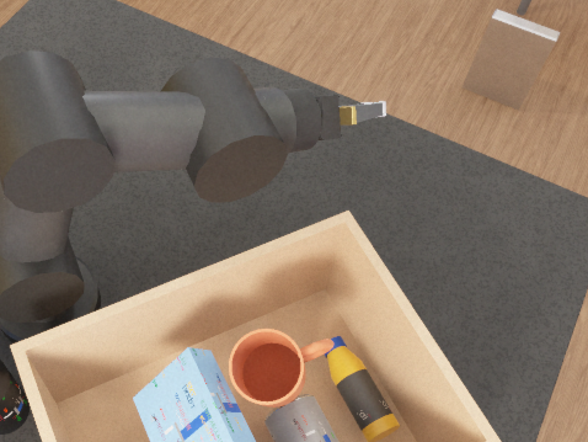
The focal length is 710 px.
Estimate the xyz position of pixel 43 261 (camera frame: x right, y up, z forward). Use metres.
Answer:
(-0.271, -0.044, 0.748)

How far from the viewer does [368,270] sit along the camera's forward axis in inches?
31.77

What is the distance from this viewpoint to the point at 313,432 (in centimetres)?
78.4

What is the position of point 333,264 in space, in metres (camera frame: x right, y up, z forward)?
(0.050, -0.054, 0.896)

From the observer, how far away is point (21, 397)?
2.612ft

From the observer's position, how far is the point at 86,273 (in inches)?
35.41

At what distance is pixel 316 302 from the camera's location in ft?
3.105

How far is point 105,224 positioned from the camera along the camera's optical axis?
983mm

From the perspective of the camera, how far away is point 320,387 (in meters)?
0.883

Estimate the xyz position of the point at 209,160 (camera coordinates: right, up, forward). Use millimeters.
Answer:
(-81, 58, 682)

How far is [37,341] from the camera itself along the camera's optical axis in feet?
2.307

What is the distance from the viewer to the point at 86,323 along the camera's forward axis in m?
0.720
